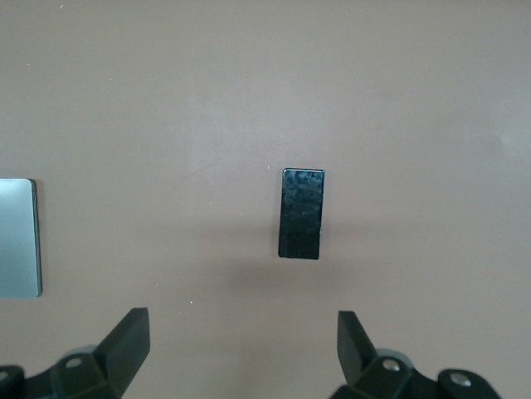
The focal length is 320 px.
Which way must you shift to be aligned with the phone located at <303, 184>: left or right?
Answer:
right
How far must I push the gripper forward so the fingertips line up with the phone located at <303, 184>?
Answer:
40.1 cm
